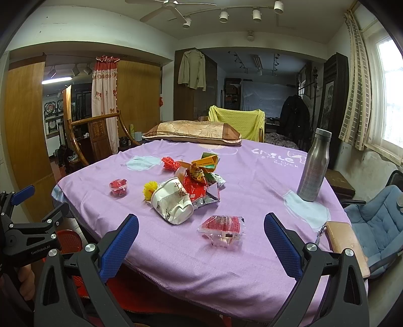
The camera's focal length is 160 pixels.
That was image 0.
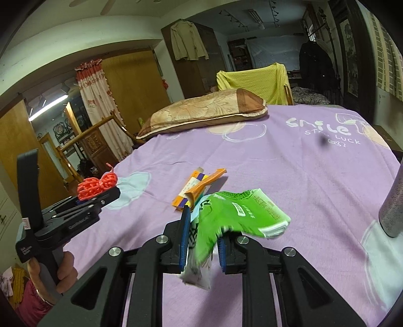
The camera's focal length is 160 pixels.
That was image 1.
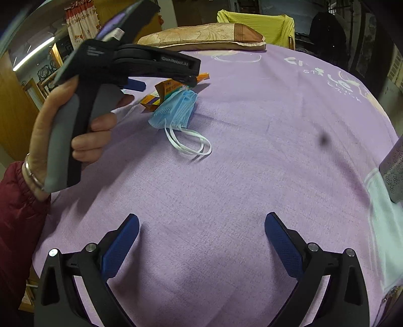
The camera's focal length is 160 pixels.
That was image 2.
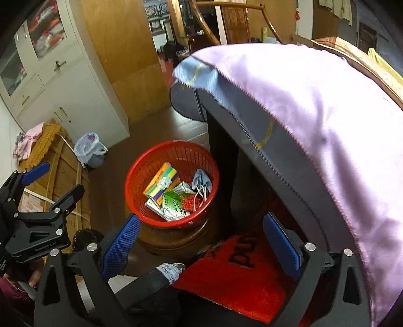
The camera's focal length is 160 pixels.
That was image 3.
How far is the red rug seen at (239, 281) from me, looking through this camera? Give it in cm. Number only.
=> 19.1
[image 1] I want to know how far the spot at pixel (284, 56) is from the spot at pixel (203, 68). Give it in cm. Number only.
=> 304.5
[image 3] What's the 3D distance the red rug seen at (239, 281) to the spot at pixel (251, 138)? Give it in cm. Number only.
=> 21.1
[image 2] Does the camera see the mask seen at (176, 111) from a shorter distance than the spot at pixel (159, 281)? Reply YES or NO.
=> NO
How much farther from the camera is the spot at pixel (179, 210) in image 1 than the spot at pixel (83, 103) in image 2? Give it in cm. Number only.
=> 17.8
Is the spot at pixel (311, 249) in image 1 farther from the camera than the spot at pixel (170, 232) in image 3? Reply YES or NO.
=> NO
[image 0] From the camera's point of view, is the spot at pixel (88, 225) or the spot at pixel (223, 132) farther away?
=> spot at pixel (223, 132)
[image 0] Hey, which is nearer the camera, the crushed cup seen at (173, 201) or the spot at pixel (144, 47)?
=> crushed cup seen at (173, 201)
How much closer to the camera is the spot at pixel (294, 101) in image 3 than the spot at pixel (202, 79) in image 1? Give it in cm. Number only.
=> 196.1
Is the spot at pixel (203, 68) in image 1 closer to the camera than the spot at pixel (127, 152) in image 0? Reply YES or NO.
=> NO
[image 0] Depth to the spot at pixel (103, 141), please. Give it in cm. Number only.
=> 112.2
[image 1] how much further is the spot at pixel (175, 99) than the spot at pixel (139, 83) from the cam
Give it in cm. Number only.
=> 56.3
